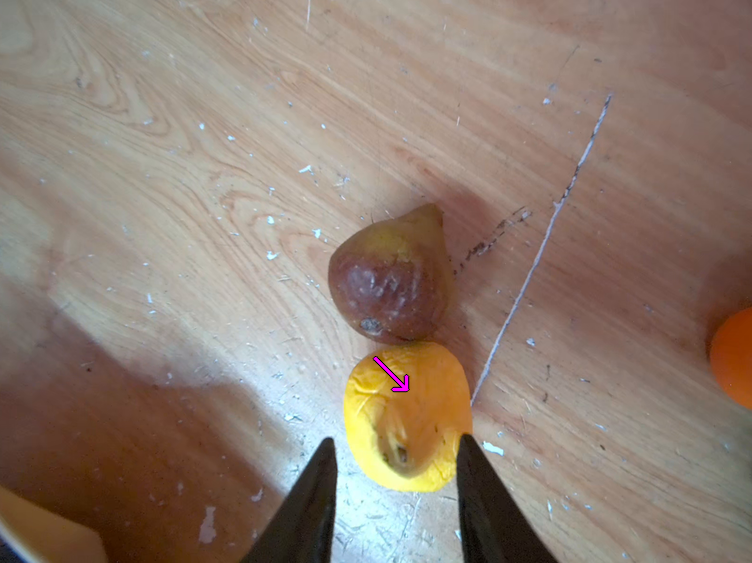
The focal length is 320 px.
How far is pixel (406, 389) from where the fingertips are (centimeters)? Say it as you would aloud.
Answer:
Three centimetres.
